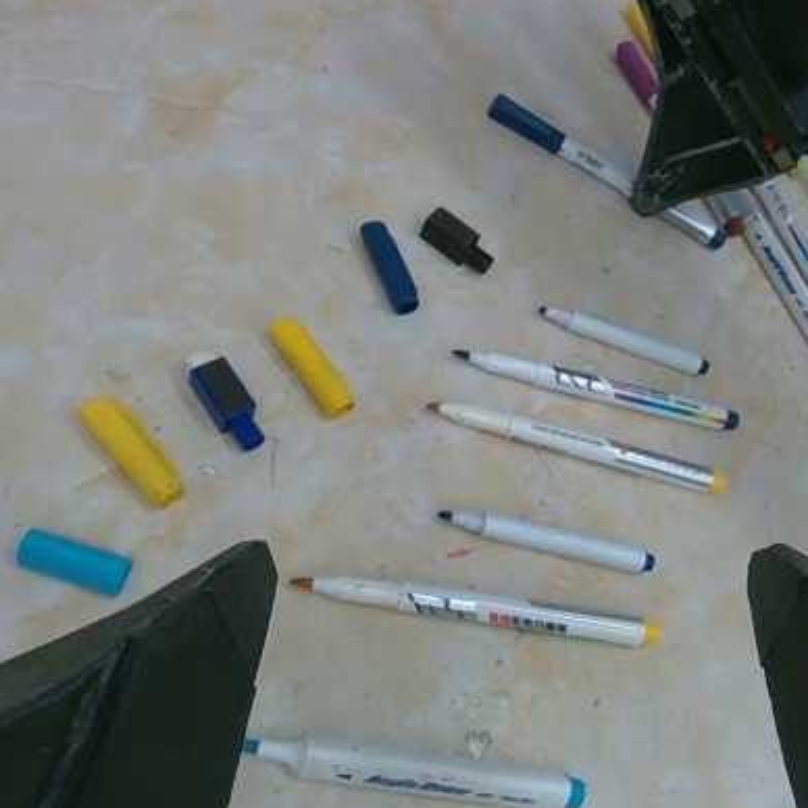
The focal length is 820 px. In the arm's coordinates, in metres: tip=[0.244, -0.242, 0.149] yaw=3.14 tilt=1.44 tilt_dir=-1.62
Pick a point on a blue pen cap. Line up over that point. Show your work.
Blue pen cap: at (55, 554)
Spot straight below the gripper: (370, 735)
Error right in the picture ≈ -0.102 m
Error up in the picture ≈ 0.040 m
Picture right, in the arm's axes = (cos(yaw), sin(yaw)) = (cos(3.14), sin(3.14)) = (-1.000, 0.002)
Picture up, in the arm's axes = (-sin(yaw), cos(yaw)) = (-0.002, -1.000)
Move = error right × picture right + error up × picture up = -0.102 × (-1.000, 0.002) + 0.040 × (-0.002, -1.000) = (0.102, -0.040) m
Goal = tip + move = (0.244, -0.242) + (0.102, -0.040) = (0.346, -0.282) m
Distance to move = √(0.102² + (-0.040)²) = 0.110 m
Already lined up (within 0.02 m)? 0.110 ≥ 0.02, so no
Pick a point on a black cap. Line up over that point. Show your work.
Black cap: at (444, 232)
Spot straight below the gripper: (370, 735)
Error right in the picture ≈ 0.008 m
Error up in the picture ≈ 0.210 m
Picture right, in the arm's axes = (cos(yaw), sin(yaw)) = (cos(3.14), sin(3.14)) = (-1.000, 0.002)
Picture up, in the arm's axes = (-sin(yaw), cos(yaw)) = (-0.002, -1.000)
Move = error right × picture right + error up × picture up = 0.008 × (-1.000, 0.002) + 0.210 × (-0.002, -1.000) = (-0.008, -0.210) m
Goal = tip + move = (0.244, -0.242) + (-0.008, -0.210) = (0.236, -0.452) m
Distance to move = √((-0.008)² + (-0.210)²) = 0.210 m
Already lined up (within 0.02 m)? 0.210 ≥ 0.02, so no
